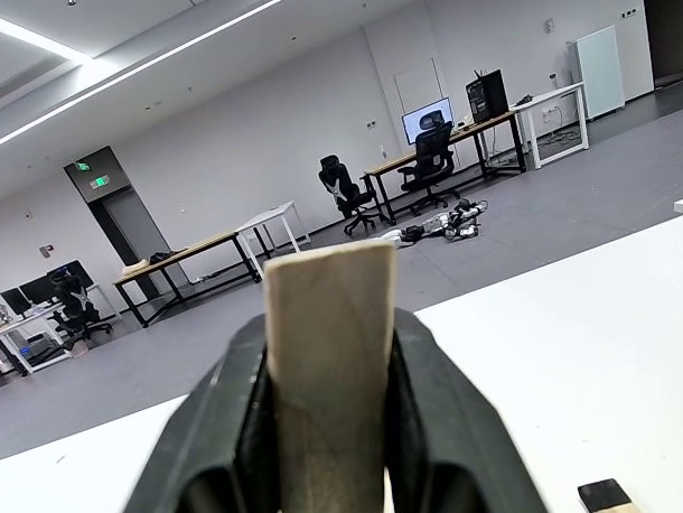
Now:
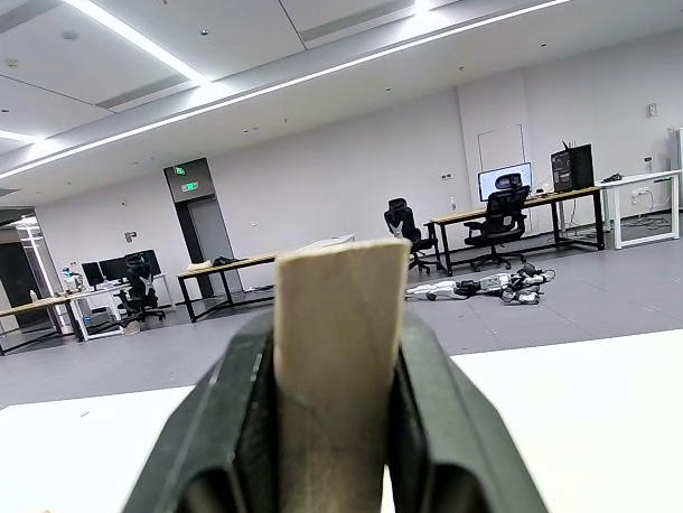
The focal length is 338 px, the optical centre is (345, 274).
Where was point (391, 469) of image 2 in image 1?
on the gripper
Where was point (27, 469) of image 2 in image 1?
out of view
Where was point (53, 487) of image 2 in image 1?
out of view
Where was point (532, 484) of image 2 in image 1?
on the gripper
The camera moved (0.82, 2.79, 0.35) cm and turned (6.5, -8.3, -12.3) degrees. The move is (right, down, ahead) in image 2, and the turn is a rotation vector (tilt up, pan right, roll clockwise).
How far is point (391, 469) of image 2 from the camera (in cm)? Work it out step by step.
Same point in image 1: it moves with the camera, so can't triangulate
Estimated depth: about 7.0 cm
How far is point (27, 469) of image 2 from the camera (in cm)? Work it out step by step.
Same point in image 1: out of view, so can't triangulate
Estimated depth: about 39.9 cm
